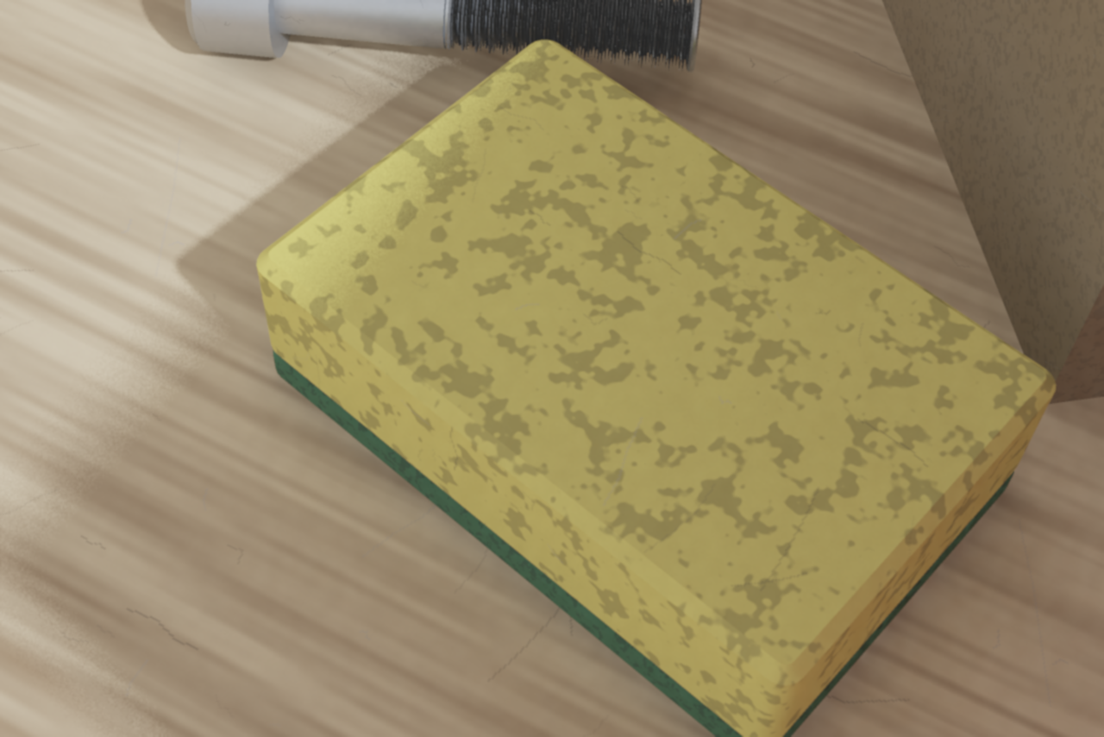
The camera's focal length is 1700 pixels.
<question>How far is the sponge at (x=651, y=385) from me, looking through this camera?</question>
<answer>about 24.8 cm</answer>
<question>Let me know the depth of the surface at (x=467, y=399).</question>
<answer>about 24.6 cm</answer>
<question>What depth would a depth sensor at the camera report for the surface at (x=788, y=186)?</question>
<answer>about 31.1 cm</answer>
